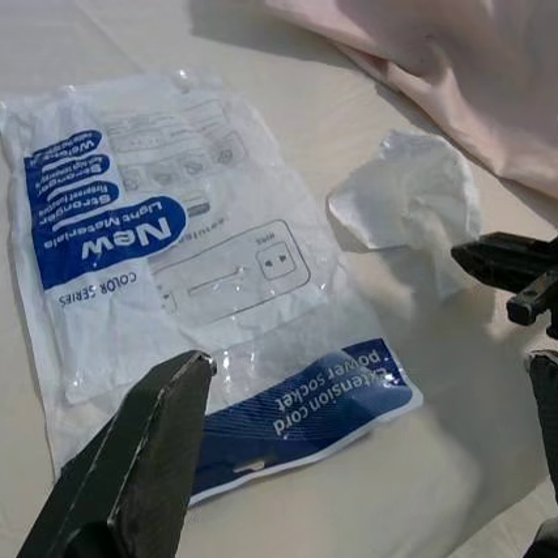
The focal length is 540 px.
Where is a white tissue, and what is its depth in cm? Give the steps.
Location: (412, 196)
Opposite edges: (390, 246), (468, 163)
Size in pixels = sqrt((468 - 390)^2 + (246 - 163)^2) = 114 px
True size ≈ 7.0 cm
Distance from the camera = focal length * true size / size in pixels = 540 * 7.0 / 114 = 33.2 cm
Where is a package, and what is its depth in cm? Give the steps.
Location: (167, 235)
Opposite edges: (25, 313), (338, 251)
Size in pixels = sqrt((338 - 25)^2 + (313 - 251)^2) = 319 px
True size ≈ 18.2 cm
Distance from the camera = focal length * true size / size in pixels = 540 * 18.2 / 319 = 30.8 cm
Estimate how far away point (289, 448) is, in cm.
26.8
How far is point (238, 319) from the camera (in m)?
0.300
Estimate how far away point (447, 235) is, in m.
0.339
